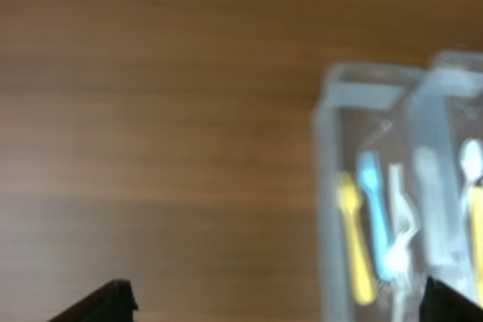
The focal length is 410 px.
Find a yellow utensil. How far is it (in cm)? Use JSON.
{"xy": [350, 199], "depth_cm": 50.6}
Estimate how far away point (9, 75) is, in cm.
49.5
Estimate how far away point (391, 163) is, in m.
0.534
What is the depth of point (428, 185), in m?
0.530
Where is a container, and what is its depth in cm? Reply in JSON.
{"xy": [411, 116], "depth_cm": 56.7}
